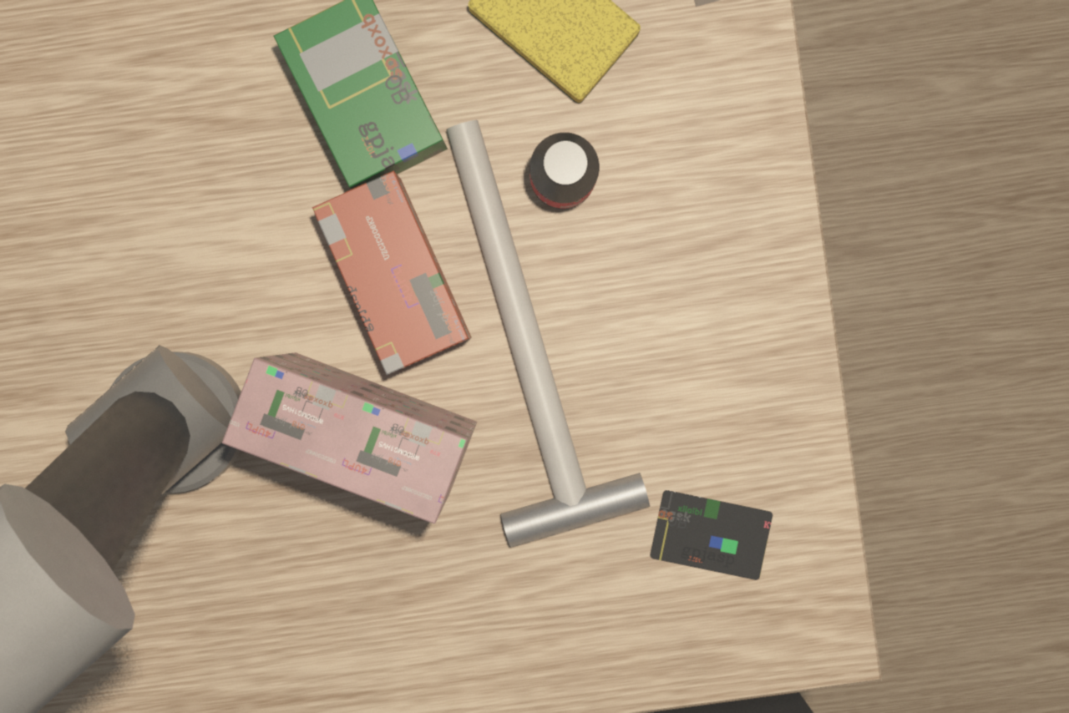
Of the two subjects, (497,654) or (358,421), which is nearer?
(358,421)

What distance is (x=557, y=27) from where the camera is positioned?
1.34 metres

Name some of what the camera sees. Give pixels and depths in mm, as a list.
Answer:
- card [711, 534]: 1383 mm

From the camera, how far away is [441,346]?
4.291 feet

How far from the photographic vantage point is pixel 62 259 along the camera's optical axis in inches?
54.31

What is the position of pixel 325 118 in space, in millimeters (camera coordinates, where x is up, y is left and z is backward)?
(172, 151, -1306)

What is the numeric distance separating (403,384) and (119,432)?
0.34m

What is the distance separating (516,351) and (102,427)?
371 millimetres

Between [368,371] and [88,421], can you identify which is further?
[368,371]

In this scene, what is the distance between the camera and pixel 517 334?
53.39 inches

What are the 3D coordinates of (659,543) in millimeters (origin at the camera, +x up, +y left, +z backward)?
(-143, -95, -1383)

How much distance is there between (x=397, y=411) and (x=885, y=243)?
3.758ft

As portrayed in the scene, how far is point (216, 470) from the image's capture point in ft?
4.42

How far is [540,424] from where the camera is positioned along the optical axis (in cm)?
135.9

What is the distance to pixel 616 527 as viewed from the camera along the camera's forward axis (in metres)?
1.38

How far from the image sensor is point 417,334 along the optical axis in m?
1.31

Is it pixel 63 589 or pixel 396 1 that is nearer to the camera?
pixel 63 589

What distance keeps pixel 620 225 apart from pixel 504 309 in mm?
111
